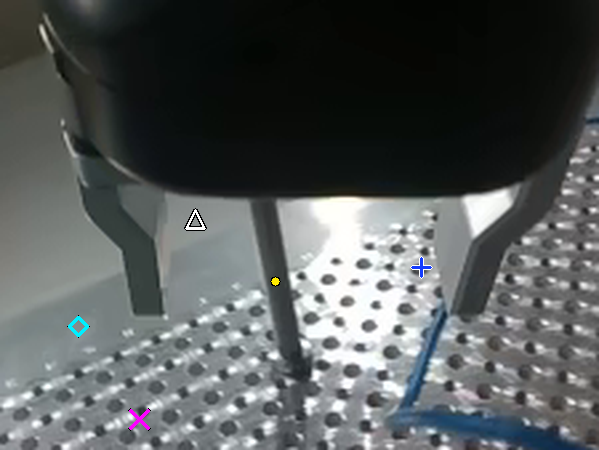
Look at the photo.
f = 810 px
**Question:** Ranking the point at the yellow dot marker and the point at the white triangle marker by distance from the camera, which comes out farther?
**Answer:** the point at the white triangle marker

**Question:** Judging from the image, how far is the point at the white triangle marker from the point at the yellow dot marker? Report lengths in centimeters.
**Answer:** 127.2cm

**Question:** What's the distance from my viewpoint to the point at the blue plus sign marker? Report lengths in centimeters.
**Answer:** 40.3cm

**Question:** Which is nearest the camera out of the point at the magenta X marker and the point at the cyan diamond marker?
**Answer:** the point at the magenta X marker

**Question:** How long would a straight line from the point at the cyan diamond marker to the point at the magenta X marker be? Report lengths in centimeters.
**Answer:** 7.7cm

